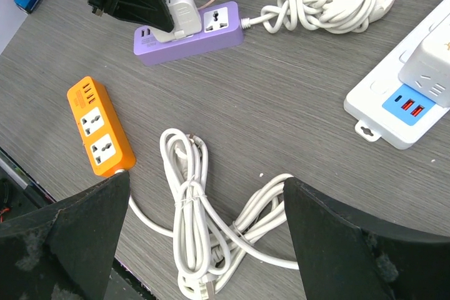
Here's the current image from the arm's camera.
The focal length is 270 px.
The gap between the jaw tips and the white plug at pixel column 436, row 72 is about 23 centimeters.
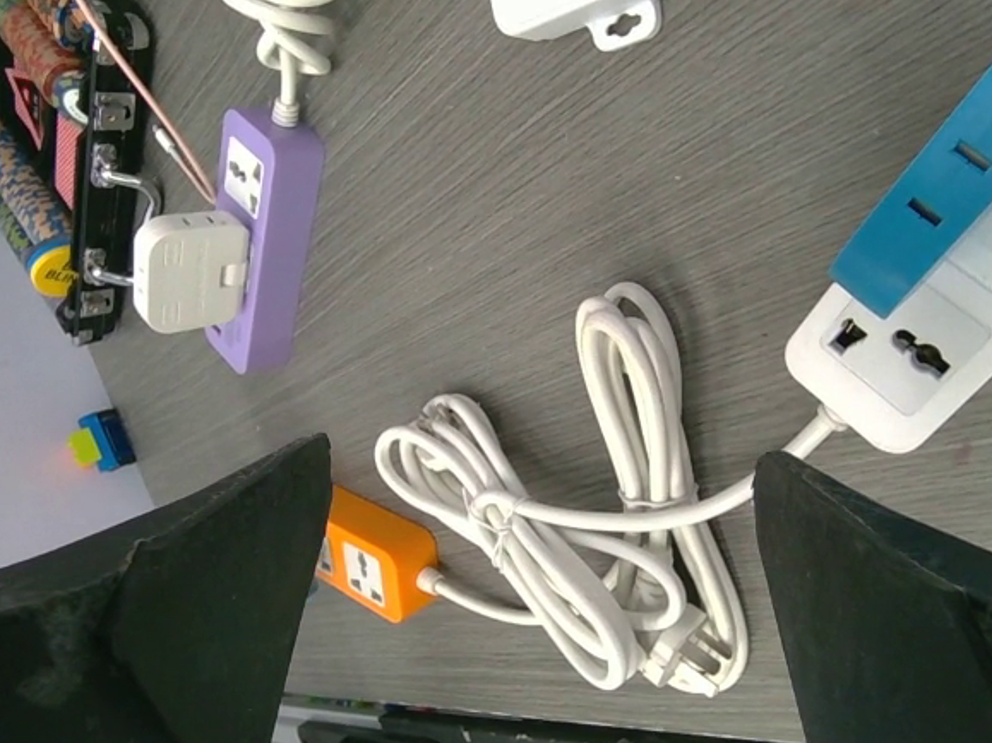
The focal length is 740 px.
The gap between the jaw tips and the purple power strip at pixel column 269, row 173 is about 30 centimeters.
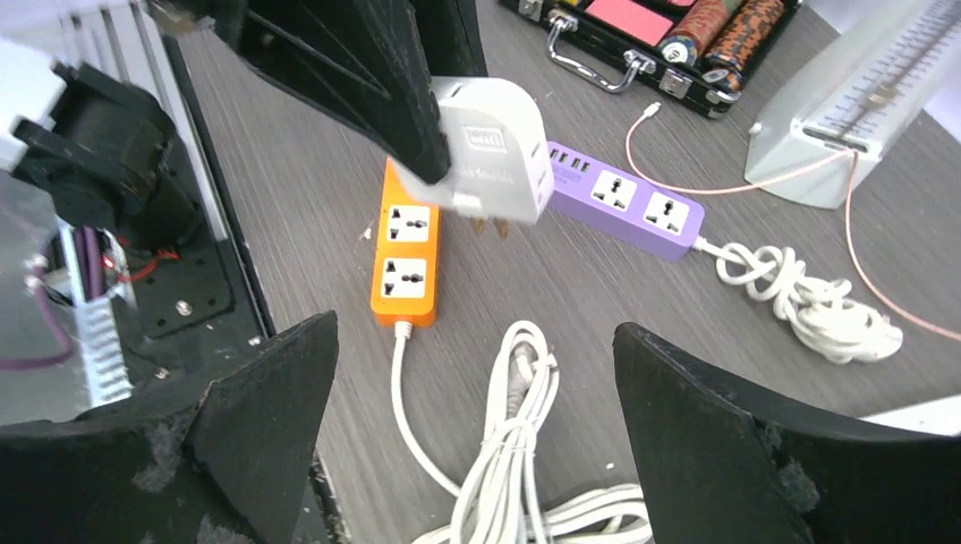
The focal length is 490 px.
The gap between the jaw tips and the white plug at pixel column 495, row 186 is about 6 centimeters.
